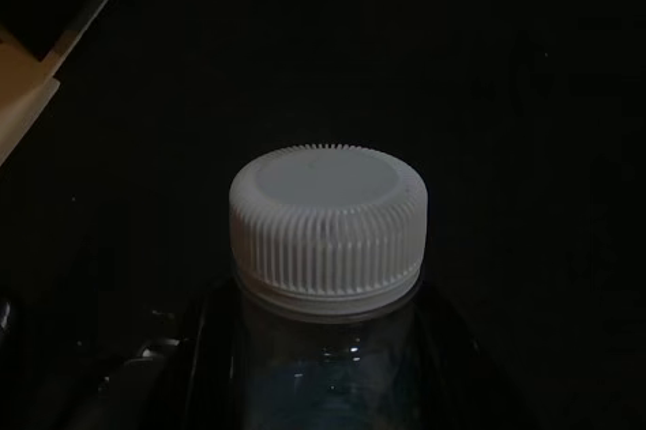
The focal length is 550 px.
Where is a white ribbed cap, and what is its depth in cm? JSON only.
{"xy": [329, 219], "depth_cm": 6.6}
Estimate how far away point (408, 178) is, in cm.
7.4
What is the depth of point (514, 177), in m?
0.55
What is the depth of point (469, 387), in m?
0.07
